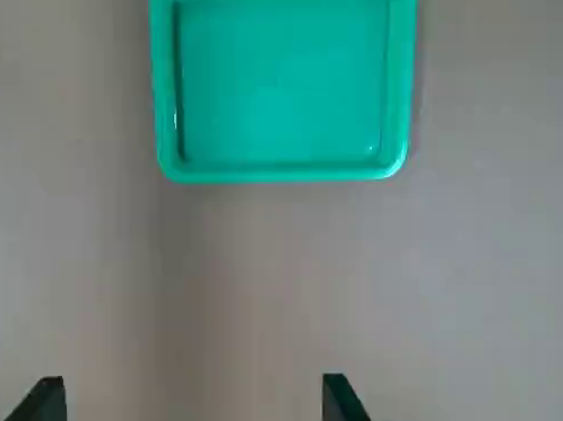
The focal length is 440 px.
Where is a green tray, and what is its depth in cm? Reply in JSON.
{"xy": [284, 64], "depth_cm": 58.2}
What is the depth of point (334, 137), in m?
0.60
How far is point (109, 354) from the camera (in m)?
0.68
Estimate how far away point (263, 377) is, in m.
0.68
